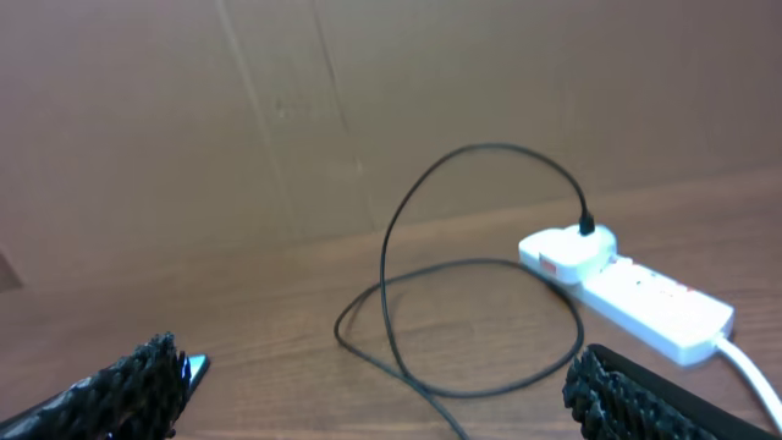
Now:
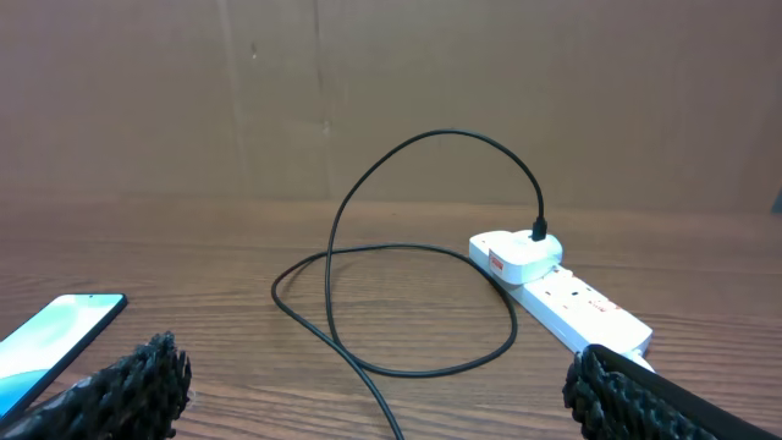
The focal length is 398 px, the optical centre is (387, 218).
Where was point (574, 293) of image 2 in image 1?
[638, 283]
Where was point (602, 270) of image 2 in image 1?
[666, 252]
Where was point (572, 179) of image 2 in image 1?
[615, 161]
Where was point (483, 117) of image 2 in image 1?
[508, 121]
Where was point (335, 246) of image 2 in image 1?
[387, 275]
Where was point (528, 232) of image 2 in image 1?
[576, 228]
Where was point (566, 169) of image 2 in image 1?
[606, 153]
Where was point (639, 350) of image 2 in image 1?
[723, 332]
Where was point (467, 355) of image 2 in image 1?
[536, 365]
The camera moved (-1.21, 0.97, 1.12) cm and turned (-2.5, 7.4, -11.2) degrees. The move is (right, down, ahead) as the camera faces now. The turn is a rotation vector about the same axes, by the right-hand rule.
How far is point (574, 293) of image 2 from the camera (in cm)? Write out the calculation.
Same point in image 1: (638, 283)
Lens distortion: small
Corrected for the turn = (638, 283) rotated by (2.5, -7.4, 11.2) degrees = (556, 301)
Parallax in x = 556 - 574 = -18 px
Pixels from centre = 556 - 387 = 169 px
Depth = (focal length * move right - pixels from centre * move ahead) / parallax = (398 * (-1.21) - 169 * 1.12) / (-18) = (-481.58 - 189.28) / (-18) = -670.86 / (-18) = 37.3 cm
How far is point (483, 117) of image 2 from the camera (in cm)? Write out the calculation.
Same point in image 1: (508, 121)
Lens distortion: small
Corrected for the turn = (508, 121) rotated by (2.5, -7.4, 11.2) degrees = (473, 126)
Parallax in x = 473 - 483 = -10 px
Pixels from centre = 473 - 387 = 86 px
Depth = (focal length * move right - pixels from centre * move ahead) / parallax = (398 * (-1.21) - 86 * 1.12) / (-10) = (-481.58 - 96.32) / (-10) = -577.9 / (-10) = 57.8 cm
